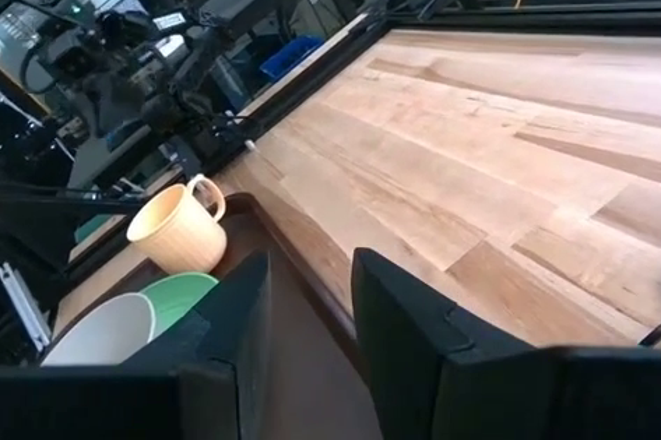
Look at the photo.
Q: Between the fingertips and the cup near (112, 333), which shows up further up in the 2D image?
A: the fingertips
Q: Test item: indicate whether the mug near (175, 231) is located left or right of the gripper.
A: left
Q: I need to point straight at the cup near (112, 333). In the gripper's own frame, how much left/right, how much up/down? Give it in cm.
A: left: 16.2 centimetres and down: 23.7 centimetres
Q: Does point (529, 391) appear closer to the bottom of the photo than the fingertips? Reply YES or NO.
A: YES
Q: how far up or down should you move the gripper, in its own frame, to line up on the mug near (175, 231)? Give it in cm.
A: down: 16.2 centimetres
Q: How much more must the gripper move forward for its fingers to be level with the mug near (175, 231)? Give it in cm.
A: 35.6 centimetres
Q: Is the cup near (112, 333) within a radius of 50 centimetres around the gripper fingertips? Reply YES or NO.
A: YES
